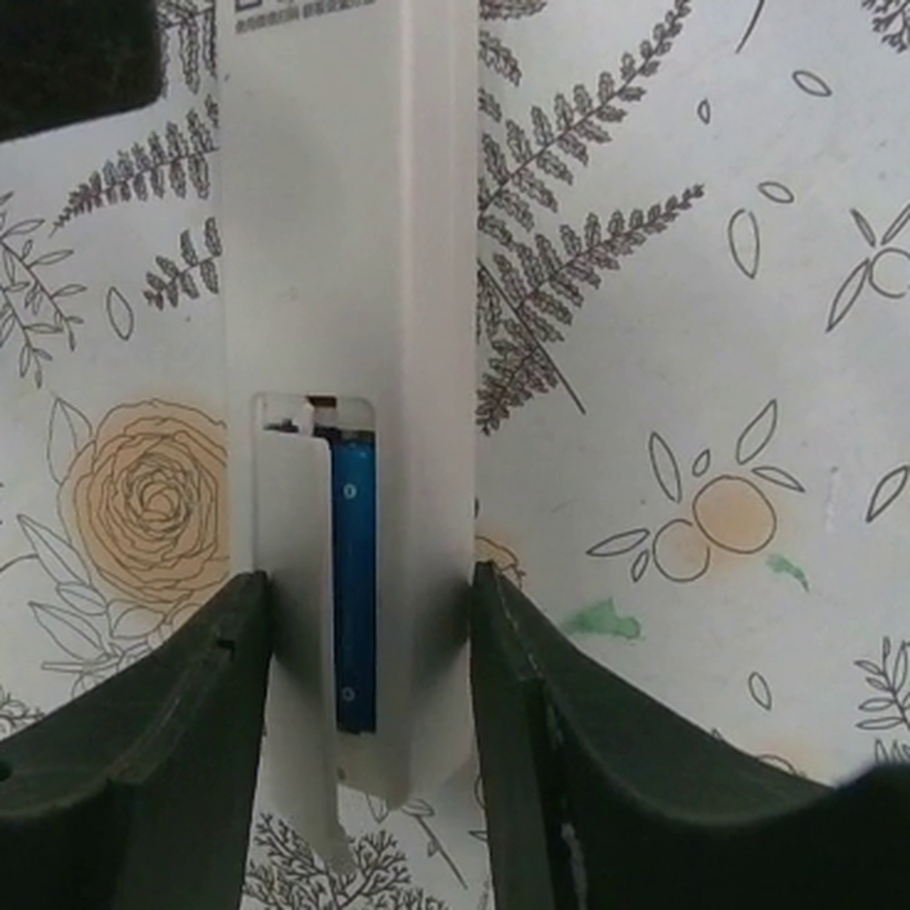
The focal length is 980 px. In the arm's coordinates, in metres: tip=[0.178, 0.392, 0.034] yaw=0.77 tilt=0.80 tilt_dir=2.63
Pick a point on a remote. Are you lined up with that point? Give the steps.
Remote: at (342, 189)
Spot straight below the gripper: (370, 595)
Error right in the picture ≈ -0.002 m
Error up in the picture ≈ 0.059 m
Picture right, in the arm's axes = (cos(yaw), sin(yaw)) = (cos(0.77), sin(0.77)) = (0.718, 0.696)
Picture up, in the arm's axes = (-sin(yaw), cos(yaw)) = (-0.696, 0.718)
Move = error right × picture right + error up × picture up = -0.002 × (0.718, 0.696) + 0.059 × (-0.696, 0.718) = (-0.042, 0.041) m
New position = tip + move = (0.178, 0.392) + (-0.042, 0.041) = (0.136, 0.433) m
Length of the move = √((-0.042)² + 0.041²) = 0.059 m
Lined up (within 0.02 m)? 0.059 ≥ 0.02, so no
